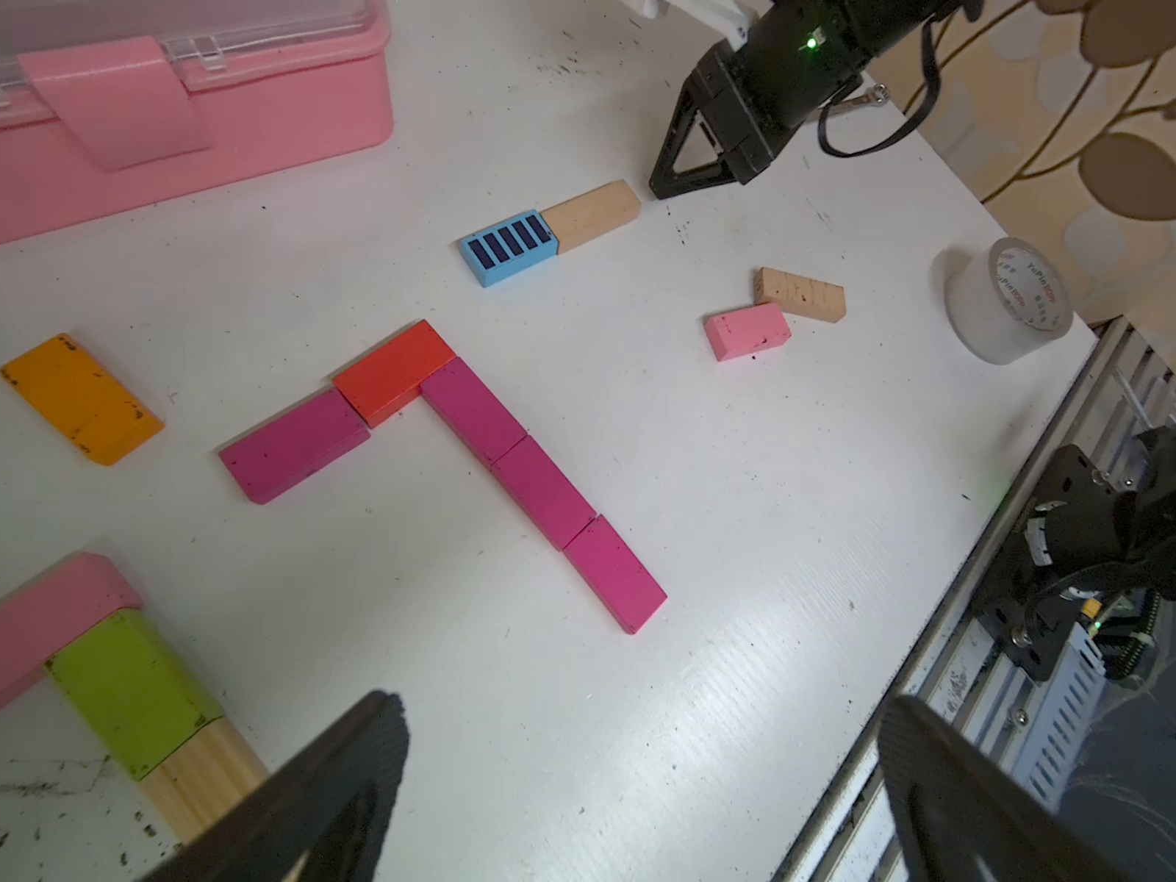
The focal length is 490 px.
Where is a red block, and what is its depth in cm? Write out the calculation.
Location: (393, 373)
Opposite edges: (376, 346), (414, 397)
Size in the image = sqrt((414 - 376)**2 + (397 - 346)**2) = 64 px
Actual size ~ 3.5 cm
Depth = focal length * actual size / size in the image = 490 * 3.5 / 64 = 26.8 cm
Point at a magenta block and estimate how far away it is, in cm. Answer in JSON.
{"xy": [293, 444], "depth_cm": 24.9}
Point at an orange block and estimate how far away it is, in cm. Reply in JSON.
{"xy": [79, 398], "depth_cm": 22.8}
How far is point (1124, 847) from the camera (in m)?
0.326
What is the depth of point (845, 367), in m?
0.389
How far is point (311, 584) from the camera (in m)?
0.244
